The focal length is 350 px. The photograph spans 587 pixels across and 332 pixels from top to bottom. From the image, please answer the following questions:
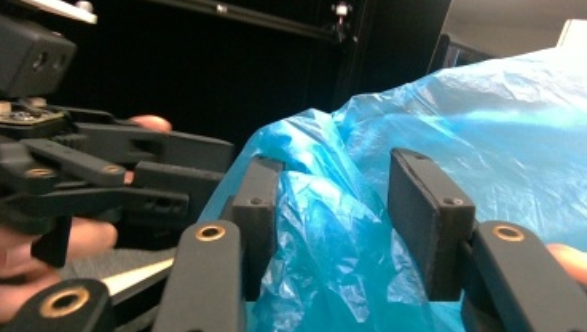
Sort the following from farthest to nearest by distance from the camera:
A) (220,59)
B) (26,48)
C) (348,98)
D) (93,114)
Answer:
(348,98) → (220,59) → (93,114) → (26,48)

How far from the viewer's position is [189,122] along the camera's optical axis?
120.0 centimetres

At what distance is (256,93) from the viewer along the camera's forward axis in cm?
132.1

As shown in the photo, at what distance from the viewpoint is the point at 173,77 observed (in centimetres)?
111.0

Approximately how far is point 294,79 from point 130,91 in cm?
62.0

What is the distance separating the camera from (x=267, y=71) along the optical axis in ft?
4.306

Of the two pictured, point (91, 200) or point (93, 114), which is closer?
point (91, 200)

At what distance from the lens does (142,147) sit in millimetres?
204

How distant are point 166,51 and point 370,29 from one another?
2.696ft

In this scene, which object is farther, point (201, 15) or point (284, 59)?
point (284, 59)

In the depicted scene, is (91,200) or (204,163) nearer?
(91,200)

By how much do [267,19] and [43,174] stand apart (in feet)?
3.777

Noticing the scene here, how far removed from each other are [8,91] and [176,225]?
98 mm

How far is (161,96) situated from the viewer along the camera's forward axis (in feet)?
3.651

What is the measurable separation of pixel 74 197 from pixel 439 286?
0.126 metres

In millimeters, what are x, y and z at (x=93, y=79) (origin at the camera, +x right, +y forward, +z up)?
(-559, 987, 244)

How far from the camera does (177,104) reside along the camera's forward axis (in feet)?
3.784

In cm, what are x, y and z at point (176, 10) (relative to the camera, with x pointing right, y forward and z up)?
(-34.3, 101.8, 45.7)

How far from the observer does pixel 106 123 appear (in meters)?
0.202

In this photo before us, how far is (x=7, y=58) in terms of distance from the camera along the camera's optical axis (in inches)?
6.21

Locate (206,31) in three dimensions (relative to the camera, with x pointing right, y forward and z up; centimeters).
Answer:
(-27.8, 111.3, 43.3)

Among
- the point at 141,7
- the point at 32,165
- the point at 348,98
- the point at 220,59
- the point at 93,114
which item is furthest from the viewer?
the point at 348,98

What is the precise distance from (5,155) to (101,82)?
100.3cm
